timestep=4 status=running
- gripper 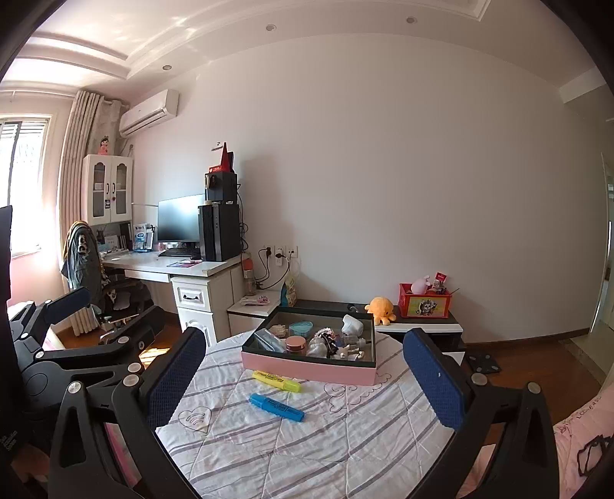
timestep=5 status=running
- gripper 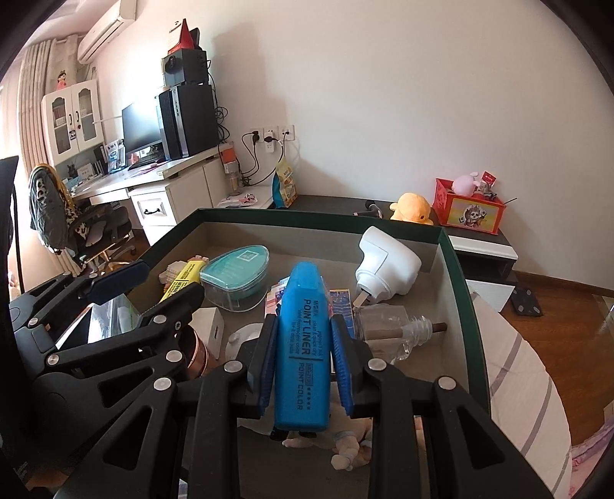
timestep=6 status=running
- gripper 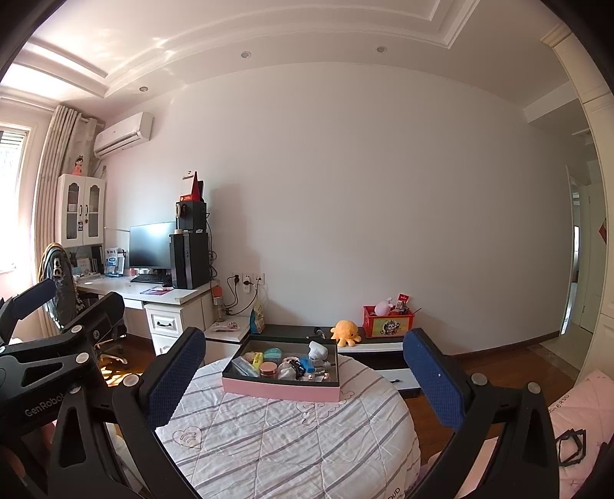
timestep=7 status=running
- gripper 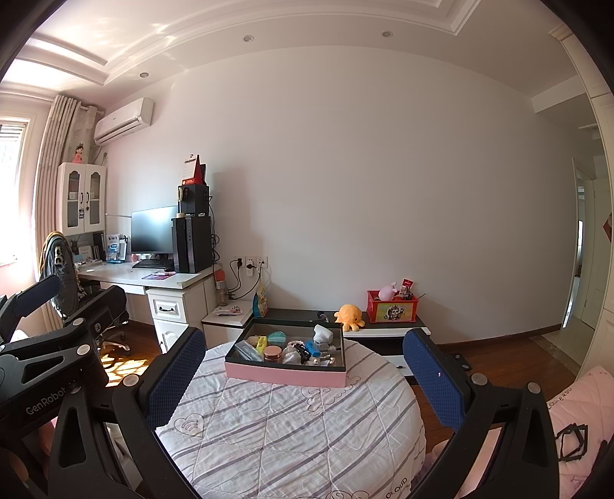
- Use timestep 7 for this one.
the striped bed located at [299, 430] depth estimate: 0.35 meters
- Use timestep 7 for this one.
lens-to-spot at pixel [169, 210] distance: 1.54 meters
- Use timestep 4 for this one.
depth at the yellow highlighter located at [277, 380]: 0.42 meters
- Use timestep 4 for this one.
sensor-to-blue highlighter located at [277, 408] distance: 0.35 meters
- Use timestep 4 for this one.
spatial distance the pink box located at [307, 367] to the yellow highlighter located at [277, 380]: 0.07 meters
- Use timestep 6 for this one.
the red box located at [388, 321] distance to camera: 1.45 meters
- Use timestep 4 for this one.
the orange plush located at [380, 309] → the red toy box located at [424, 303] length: 0.30 meters
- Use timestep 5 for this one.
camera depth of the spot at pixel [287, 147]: 1.12 meters
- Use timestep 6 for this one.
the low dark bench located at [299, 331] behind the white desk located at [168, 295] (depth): 0.34 meters
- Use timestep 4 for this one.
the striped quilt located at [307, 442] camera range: 0.28 meters
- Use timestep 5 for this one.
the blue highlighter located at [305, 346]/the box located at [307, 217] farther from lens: the box
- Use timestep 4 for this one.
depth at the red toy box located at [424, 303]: 1.31 meters
